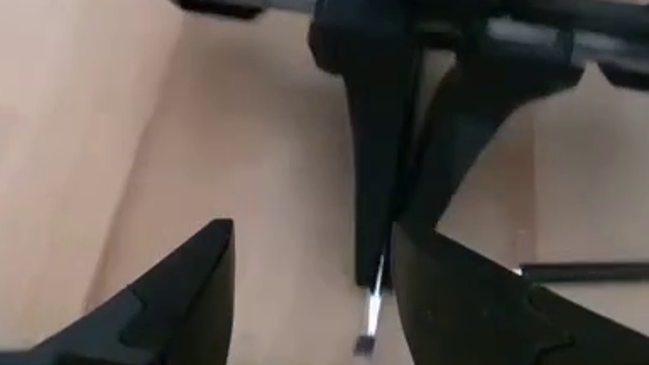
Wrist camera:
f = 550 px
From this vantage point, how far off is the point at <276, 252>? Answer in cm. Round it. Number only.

18

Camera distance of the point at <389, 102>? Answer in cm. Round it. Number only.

17

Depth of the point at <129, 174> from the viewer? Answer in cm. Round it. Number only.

19

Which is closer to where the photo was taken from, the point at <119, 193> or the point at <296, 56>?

point at <119, 193>

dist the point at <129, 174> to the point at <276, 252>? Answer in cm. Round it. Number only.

6

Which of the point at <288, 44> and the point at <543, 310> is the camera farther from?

point at <288, 44>

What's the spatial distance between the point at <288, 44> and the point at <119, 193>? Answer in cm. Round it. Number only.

9

